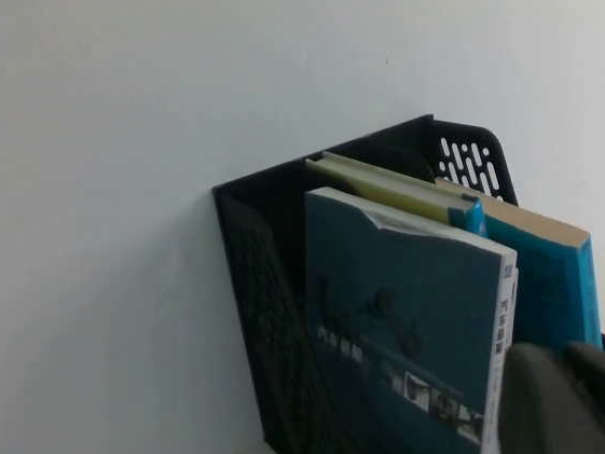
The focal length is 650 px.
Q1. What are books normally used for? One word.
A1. Reading

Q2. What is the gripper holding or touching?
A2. The gripper doesn't appear to be clearly holding anything; only a blurry dark shape is visible at the lower right edge.

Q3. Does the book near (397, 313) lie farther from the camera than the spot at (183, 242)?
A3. No

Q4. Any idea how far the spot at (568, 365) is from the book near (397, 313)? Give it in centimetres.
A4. 36.9 centimetres

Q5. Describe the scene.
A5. A black plastic holder with slotted sides contains a few books standing upright, seen at a tilted angle. The front book has a dark blue-grey cover and a white spine with Chinese characters. The background is a plain pale surface, and a blurry dark shape sits at the lower right.

